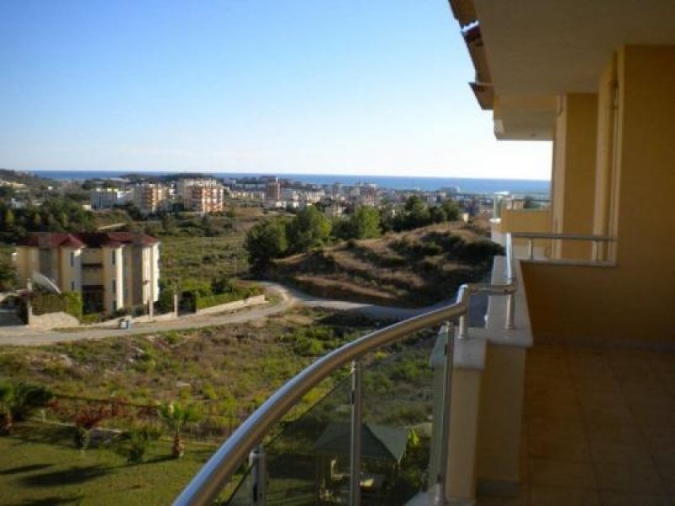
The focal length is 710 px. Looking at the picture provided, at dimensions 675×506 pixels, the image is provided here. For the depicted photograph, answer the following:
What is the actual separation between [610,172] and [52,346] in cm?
3042

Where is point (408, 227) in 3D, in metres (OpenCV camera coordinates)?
(5.29, -1.91, 52.59)

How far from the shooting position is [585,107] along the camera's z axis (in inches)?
362

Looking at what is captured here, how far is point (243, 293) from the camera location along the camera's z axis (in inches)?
1628

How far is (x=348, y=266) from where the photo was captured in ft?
149

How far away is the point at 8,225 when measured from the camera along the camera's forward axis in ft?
171

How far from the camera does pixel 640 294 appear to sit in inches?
241

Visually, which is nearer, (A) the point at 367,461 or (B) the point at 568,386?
(A) the point at 367,461

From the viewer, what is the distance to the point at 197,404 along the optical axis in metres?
24.4

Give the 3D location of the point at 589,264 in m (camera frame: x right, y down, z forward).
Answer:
(2.22, 0.10, 6.25)

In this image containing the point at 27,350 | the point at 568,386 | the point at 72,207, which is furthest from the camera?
the point at 72,207

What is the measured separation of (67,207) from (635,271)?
56.8 metres

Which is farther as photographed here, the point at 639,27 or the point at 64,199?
the point at 64,199

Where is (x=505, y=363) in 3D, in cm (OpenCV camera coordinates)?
(70, 46, 297)

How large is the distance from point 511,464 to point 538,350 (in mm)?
3063

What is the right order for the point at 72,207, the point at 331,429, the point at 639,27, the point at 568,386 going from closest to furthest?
the point at 331,429 < the point at 568,386 < the point at 639,27 < the point at 72,207

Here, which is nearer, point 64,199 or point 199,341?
point 199,341

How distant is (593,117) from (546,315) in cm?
387

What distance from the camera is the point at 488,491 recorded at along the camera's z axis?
9.85 ft

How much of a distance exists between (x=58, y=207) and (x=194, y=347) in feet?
101

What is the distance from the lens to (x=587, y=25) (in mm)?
5613

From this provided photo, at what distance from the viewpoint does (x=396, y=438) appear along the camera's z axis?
225cm

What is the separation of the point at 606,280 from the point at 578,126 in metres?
3.64
